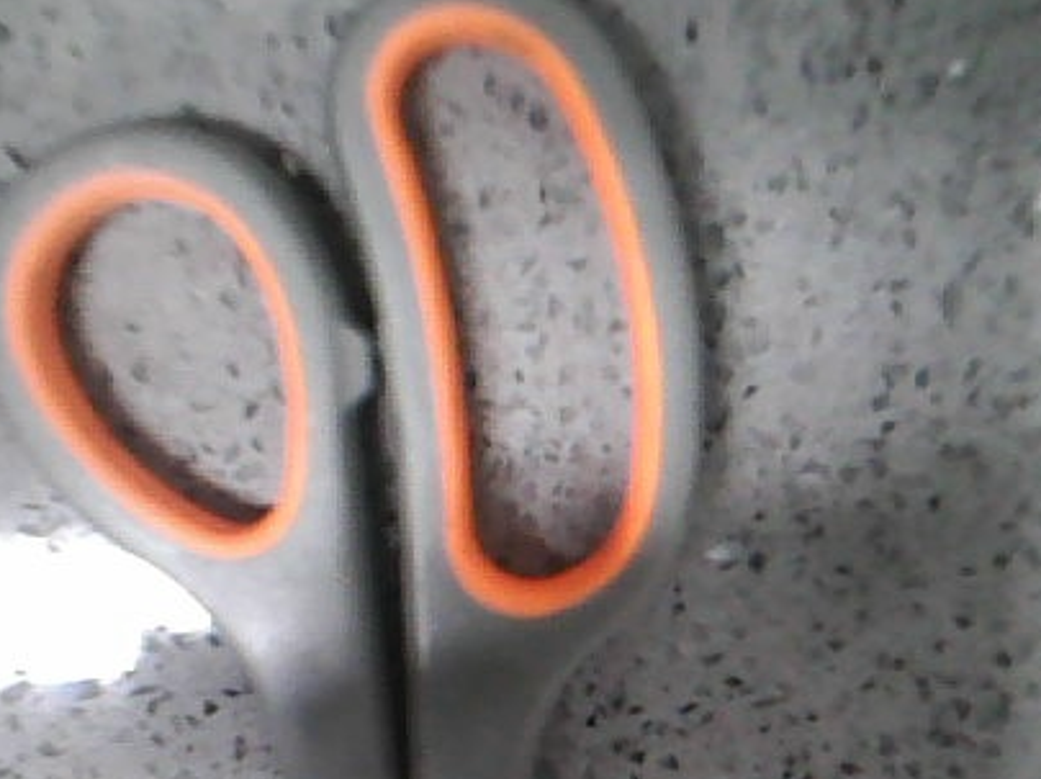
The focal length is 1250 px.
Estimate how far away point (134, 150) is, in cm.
13.5
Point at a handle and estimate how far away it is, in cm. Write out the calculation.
Location: (497, 636)
Opposite edges: (400, 462), (699, 427)
Size in the image = √((699 - 400)² + (462 - 427)²) = 301 px
Actual size ≈ 3.3 cm
Depth = focal length · actual size / size in the image = 1250 · 3.3 / 301 = 13.7 cm
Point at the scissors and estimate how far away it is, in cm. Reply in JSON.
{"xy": [404, 752], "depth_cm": 14.6}
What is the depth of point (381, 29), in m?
0.133
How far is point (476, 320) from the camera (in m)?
0.145
